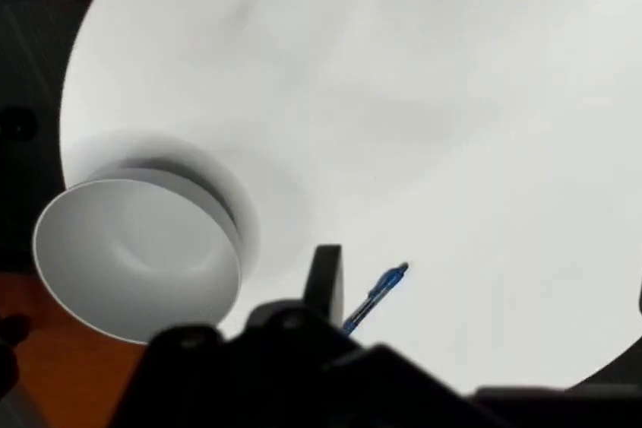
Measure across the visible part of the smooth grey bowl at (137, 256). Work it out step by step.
Real span ≈ 17.3 cm
Edge pixels: (42, 280), (236, 230)
Span in pixels = √((236 - 42)² + (280 - 230)²) = 200 px
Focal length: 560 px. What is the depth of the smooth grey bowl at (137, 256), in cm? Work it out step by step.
Depth = focal length · real span / span in pixels = 560 · 17.3 / 200 = 48.4 cm
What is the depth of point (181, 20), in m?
0.437
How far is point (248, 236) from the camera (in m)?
0.531
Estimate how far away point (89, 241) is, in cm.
51.2
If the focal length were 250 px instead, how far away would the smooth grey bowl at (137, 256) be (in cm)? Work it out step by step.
Depth = focal length · real span / span in pixels = 250 · 17.3 / 200 = 21.6 cm
